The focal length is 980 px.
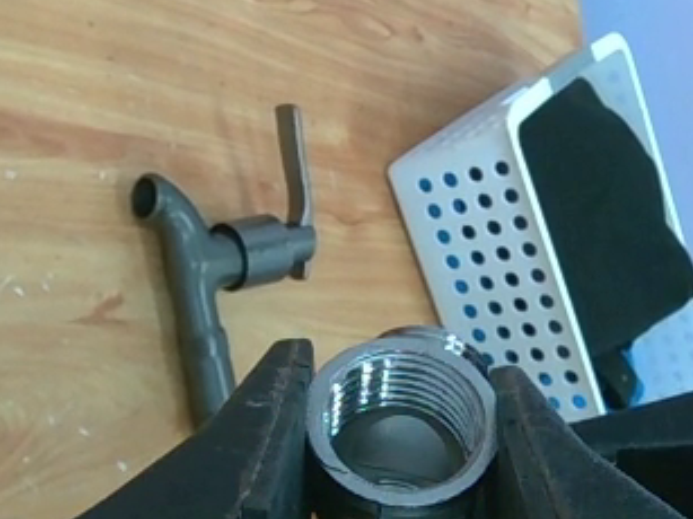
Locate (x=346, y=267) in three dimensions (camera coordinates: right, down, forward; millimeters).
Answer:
(1, 4, 486)

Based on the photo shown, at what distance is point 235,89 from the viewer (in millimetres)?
442

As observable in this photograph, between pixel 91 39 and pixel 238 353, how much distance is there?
14.0 cm

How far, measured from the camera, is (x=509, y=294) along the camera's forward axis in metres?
0.511

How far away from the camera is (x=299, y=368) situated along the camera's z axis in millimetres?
136

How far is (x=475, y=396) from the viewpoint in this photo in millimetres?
128

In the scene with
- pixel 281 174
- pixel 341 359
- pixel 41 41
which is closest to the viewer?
pixel 341 359

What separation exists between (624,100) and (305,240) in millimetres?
310

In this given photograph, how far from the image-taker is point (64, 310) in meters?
0.351

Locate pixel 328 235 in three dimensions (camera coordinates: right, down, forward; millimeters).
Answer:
(-8, -12, 479)

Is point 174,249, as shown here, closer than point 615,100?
Yes

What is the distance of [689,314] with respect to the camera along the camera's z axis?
665 millimetres

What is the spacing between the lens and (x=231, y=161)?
0.433 metres

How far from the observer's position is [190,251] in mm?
380

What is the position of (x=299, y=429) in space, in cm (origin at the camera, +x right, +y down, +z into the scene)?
(-0.5, 2.0, 11.6)

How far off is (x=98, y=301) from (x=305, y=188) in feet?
0.339

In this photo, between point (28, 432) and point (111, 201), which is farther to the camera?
point (111, 201)

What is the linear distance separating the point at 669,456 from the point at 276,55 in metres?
0.353

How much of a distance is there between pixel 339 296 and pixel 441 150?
0.093m

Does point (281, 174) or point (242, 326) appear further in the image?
point (281, 174)

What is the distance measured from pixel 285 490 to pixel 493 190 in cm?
40.4

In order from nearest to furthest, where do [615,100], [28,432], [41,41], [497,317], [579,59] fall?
[28,432] < [41,41] < [497,317] < [579,59] < [615,100]

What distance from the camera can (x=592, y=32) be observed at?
0.877m
